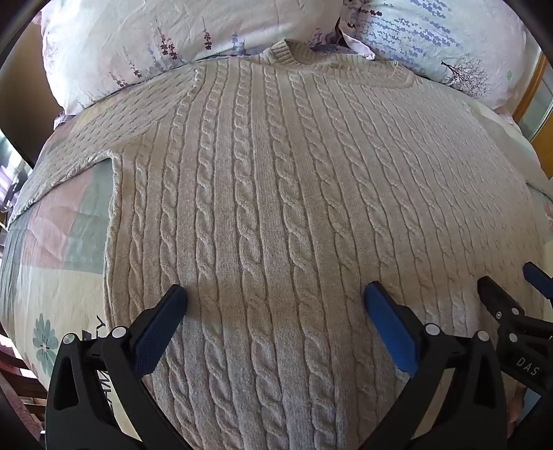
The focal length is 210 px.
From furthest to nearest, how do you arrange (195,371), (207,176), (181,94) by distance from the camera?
1. (181,94)
2. (207,176)
3. (195,371)

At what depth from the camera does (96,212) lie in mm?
125

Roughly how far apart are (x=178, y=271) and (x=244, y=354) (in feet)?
0.195

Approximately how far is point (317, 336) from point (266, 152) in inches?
4.75

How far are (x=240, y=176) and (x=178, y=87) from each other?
7.06 inches

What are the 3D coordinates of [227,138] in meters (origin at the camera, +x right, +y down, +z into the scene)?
(-0.035, -0.070, 0.150)

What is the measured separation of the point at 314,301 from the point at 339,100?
179 millimetres

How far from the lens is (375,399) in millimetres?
80

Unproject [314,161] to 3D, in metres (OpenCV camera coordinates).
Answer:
(0.028, -0.047, 0.139)

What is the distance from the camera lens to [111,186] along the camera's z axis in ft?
0.442

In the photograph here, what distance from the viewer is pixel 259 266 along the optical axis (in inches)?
4.48

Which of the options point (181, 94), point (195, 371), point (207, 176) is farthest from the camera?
point (181, 94)

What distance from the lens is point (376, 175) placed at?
13.2cm

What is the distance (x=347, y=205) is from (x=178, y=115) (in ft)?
0.561

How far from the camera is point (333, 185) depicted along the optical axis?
0.428 feet

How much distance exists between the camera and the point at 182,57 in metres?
0.225

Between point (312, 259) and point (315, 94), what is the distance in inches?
6.33

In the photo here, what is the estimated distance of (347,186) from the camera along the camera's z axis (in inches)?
5.11

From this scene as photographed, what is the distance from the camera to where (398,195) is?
12.5cm

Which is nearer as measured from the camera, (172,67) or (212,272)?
(212,272)

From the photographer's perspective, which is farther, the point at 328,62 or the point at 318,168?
the point at 328,62

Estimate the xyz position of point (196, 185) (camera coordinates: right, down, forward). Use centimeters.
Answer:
(-5.1, -3.1, 13.4)

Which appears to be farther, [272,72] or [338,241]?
[272,72]
